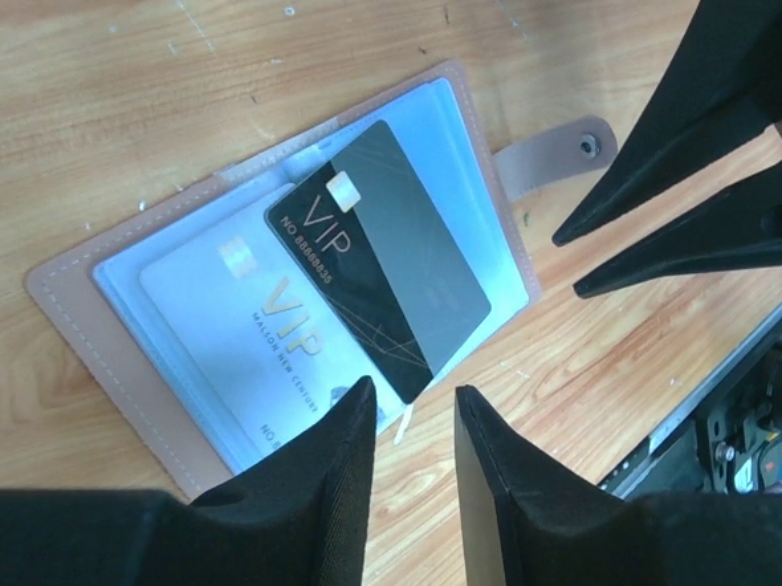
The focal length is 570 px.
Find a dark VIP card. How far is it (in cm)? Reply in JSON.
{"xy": [355, 222], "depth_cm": 18.7}
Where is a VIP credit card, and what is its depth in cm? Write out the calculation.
Pixel: (281, 358)
Endpoints: (208, 381), (323, 298)
Size in pixels = √((323 - 208)² + (381 - 298)²) = 142 px
Physical size ≈ 4.3 cm
Distance = focal length × physical size / size in pixels = 570 × 4.3 / 142 = 17.3 cm
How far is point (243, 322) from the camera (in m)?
0.17
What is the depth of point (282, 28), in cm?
17.5
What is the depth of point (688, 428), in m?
0.37
